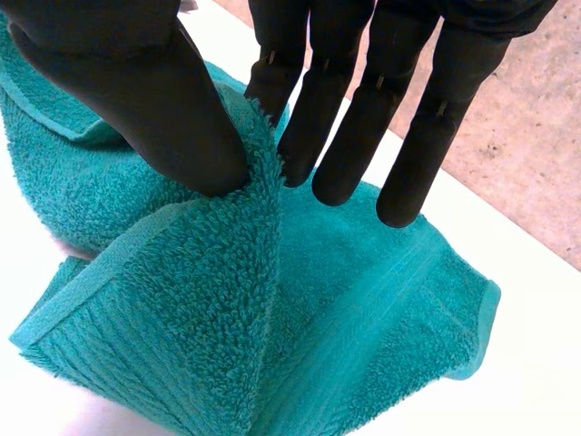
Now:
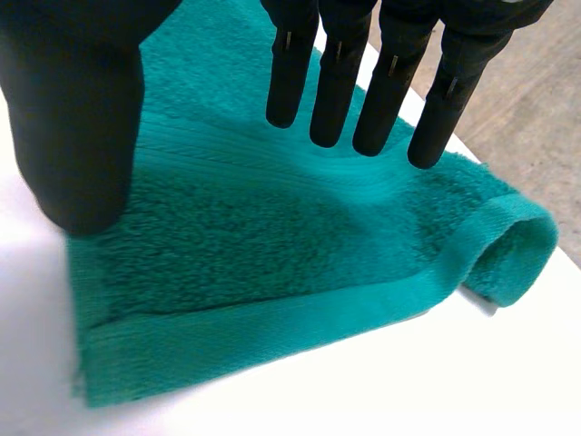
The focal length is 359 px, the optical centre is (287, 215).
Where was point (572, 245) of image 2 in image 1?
[485, 190]
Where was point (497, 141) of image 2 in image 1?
[401, 108]
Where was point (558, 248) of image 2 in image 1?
[475, 195]
